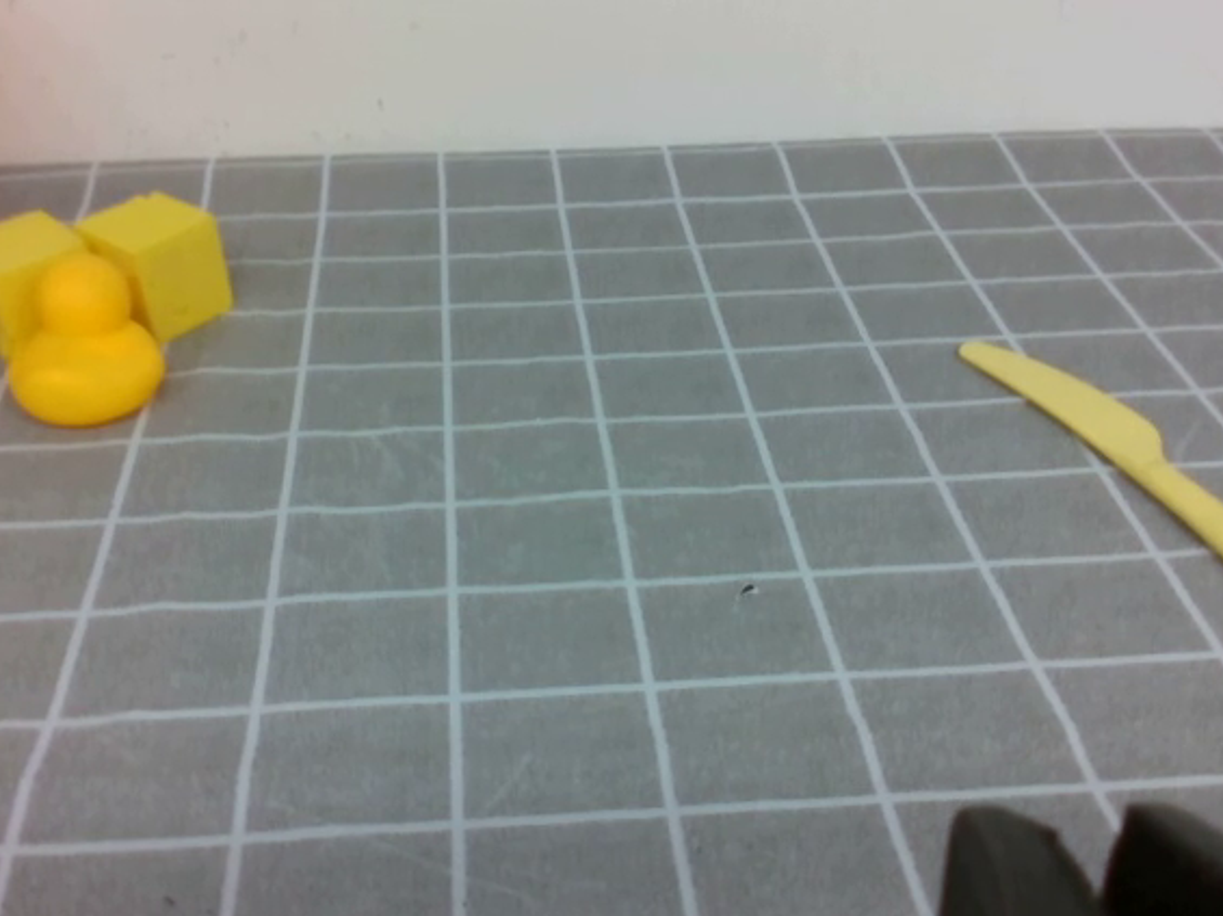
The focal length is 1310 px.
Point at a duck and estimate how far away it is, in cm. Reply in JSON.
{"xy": [89, 369], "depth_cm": 42.3}
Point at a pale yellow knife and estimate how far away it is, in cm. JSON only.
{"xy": [1113, 432], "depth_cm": 44.0}
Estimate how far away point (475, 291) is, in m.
0.509
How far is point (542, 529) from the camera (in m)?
0.395
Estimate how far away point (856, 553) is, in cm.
39.1
